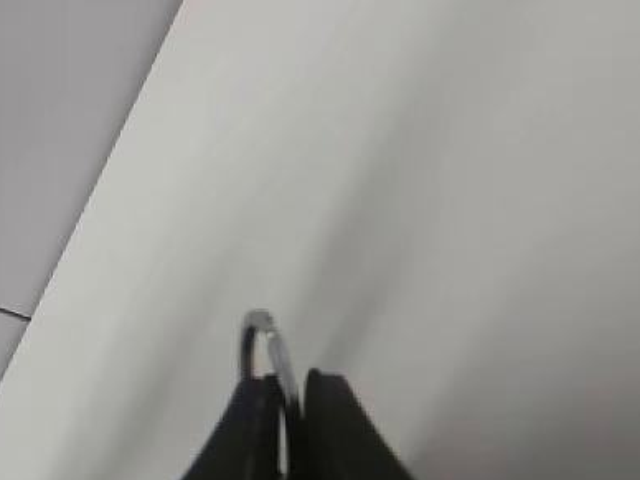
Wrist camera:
<question>Estimate the camera's range to the spot at pixel (287, 202).</question>
<answer>Approx. 15.8 in</answer>
<question>what is distance of the spot at pixel (198, 99) to the camera</question>
<answer>Approx. 22.2 in</answer>
<question>Relative to the camera, is the spot at pixel (357, 66) farther off than the spot at pixel (352, 367)?</question>
<answer>Yes</answer>
<question>Tell me the distance from the viewpoint to the spot at pixel (33, 319).</question>
<answer>Approx. 27.5 in</answer>
<question>Distance of the spot at pixel (81, 277) from the lens?</question>
<answer>Approx. 24.8 in</answer>
